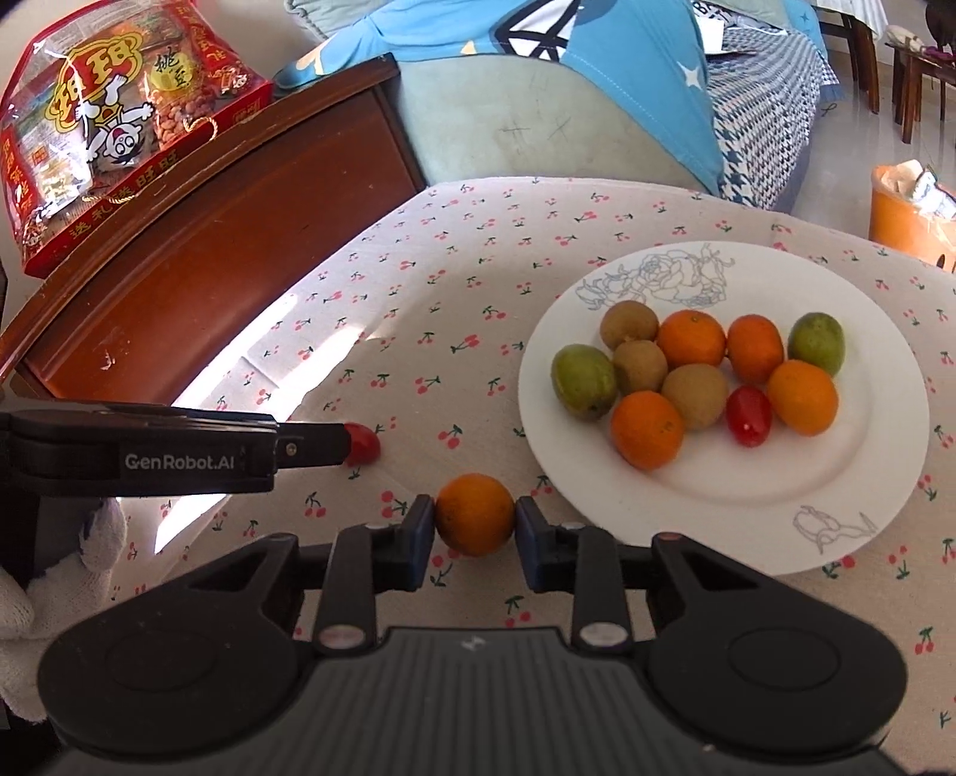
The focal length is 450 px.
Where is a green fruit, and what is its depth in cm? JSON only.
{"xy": [582, 373], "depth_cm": 18.0}
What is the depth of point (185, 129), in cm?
39.2
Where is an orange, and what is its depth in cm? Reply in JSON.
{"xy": [645, 421], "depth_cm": 15.6}
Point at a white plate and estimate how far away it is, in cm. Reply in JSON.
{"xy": [788, 505], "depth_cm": 13.2}
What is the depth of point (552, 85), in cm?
29.4
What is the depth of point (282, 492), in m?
0.23
